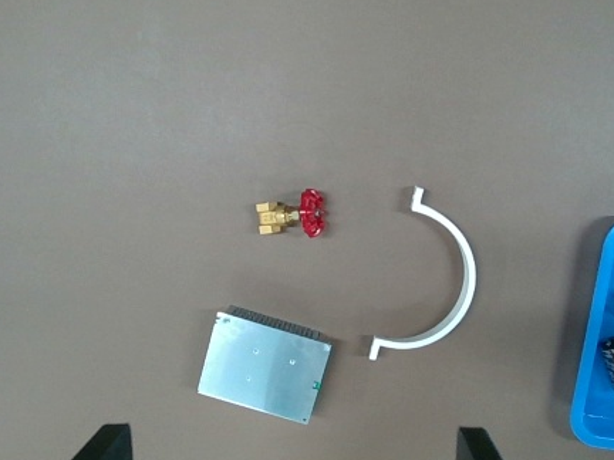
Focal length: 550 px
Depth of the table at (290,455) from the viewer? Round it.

66 centimetres

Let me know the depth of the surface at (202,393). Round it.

66 centimetres

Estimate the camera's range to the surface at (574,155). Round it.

59 centimetres

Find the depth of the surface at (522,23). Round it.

58 centimetres

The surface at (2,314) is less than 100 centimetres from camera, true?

Yes

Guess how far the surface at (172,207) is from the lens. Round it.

63 centimetres

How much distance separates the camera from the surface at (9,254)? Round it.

66 centimetres

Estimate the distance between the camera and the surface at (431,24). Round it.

59 centimetres

